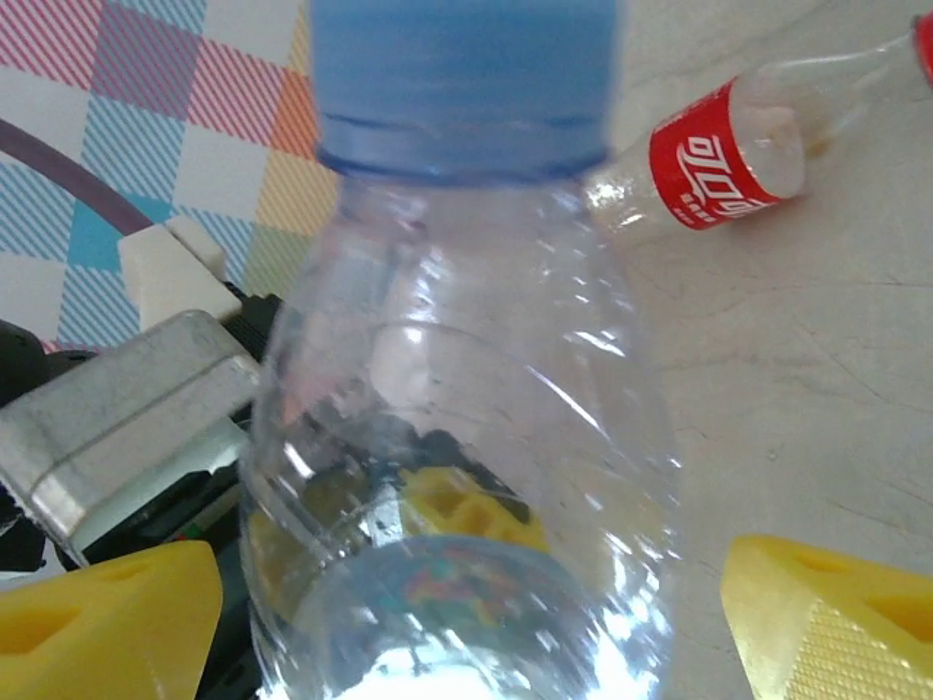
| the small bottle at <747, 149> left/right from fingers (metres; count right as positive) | 0.124 |
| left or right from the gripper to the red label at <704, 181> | right |
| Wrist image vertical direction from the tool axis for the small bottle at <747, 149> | up |
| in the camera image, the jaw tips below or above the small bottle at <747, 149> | below |
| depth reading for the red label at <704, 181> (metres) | 0.268 |
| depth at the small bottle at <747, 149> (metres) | 0.250 |
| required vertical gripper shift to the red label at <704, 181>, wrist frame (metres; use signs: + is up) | 0.026 |
